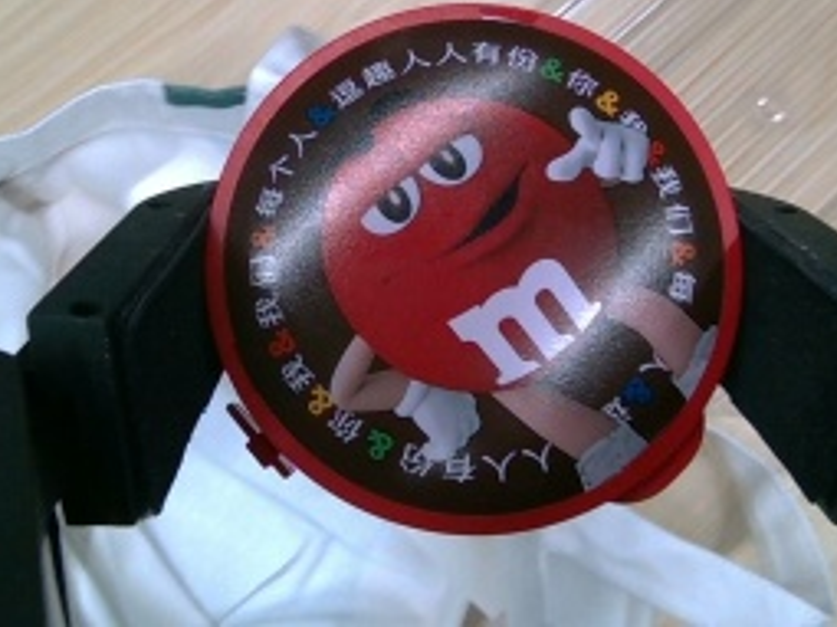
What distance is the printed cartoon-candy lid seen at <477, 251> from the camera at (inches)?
3.0 inches or so.
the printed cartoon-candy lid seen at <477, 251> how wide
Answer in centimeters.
Around 5.9 centimeters across.
